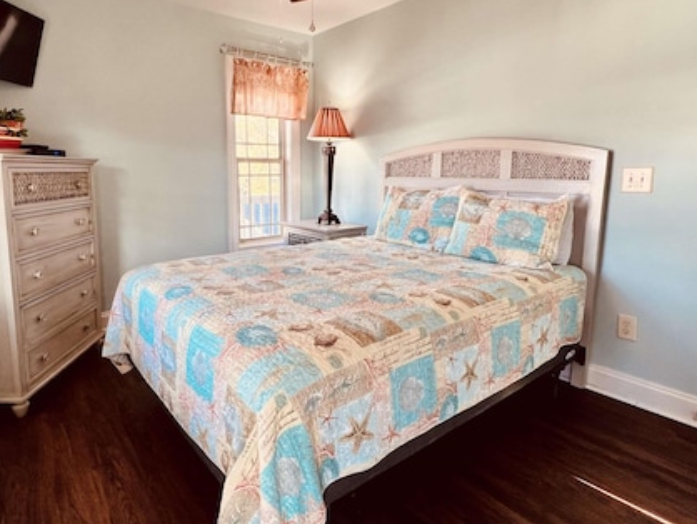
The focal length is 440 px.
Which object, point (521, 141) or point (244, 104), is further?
point (244, 104)

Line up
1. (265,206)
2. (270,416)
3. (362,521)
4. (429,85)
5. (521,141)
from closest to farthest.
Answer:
(270,416), (362,521), (521,141), (429,85), (265,206)

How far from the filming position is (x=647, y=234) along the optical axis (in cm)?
235

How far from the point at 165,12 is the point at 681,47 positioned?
320 centimetres

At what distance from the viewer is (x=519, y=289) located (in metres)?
2.03

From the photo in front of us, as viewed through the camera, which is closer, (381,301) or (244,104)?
(381,301)

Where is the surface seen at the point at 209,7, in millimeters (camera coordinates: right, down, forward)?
(-1099, -2001, 3196)

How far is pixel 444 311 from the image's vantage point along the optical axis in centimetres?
167

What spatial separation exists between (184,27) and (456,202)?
2.46 m

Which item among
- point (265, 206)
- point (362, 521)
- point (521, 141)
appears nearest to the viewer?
point (362, 521)

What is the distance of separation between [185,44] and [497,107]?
7.76 ft

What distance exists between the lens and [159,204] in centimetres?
330

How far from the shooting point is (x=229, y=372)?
4.12 ft

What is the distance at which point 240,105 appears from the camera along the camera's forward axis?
3.55m

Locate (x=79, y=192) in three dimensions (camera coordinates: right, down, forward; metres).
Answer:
(-1.68, -0.43, 2.54)

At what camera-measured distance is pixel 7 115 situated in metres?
2.12

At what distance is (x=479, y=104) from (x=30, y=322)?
2.93m

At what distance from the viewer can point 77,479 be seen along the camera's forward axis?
1.71 metres

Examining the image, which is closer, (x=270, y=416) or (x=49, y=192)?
(x=270, y=416)

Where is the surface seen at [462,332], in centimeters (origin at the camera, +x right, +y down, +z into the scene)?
(41, 25, 166)

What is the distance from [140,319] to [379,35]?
2.85 m

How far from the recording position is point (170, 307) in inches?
64.4

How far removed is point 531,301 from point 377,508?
106 centimetres
